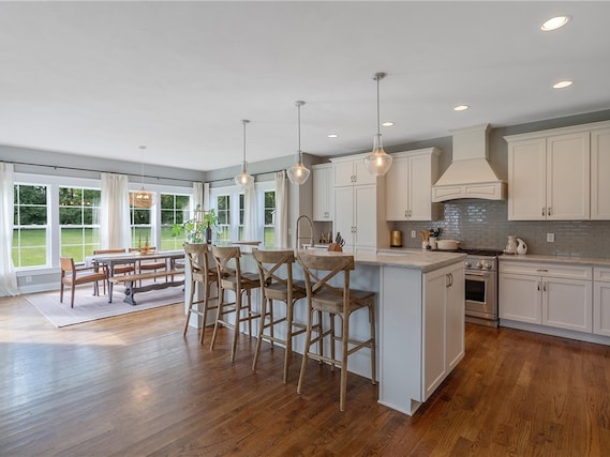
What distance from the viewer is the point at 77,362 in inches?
122

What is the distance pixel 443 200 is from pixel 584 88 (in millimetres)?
1940

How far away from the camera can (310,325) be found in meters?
2.56

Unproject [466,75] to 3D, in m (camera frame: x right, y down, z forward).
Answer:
(1.43, -1.36, 2.82)

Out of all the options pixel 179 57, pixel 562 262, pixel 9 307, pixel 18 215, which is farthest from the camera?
pixel 18 215

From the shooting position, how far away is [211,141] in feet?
17.6

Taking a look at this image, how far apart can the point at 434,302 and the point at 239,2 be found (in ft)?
7.58

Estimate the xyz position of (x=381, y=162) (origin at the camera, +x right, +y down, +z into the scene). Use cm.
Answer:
(70, -60, 293)

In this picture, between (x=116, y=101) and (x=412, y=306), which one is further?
(x=116, y=101)

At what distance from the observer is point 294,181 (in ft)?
12.3

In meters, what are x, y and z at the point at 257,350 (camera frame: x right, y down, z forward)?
(-0.41, 1.08, 2.90)

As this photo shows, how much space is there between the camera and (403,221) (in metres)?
5.27

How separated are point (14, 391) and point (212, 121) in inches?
130

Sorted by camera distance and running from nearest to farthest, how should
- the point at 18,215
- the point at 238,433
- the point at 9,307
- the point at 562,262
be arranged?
the point at 238,433, the point at 562,262, the point at 9,307, the point at 18,215

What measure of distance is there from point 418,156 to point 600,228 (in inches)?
93.4

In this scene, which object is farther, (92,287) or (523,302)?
(92,287)

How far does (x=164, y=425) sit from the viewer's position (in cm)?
214

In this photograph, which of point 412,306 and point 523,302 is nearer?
point 412,306

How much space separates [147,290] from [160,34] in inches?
159

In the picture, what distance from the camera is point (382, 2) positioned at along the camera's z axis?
1.89 metres

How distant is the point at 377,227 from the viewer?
5.12m

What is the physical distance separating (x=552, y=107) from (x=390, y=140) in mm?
2123

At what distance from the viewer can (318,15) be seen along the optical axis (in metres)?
2.03
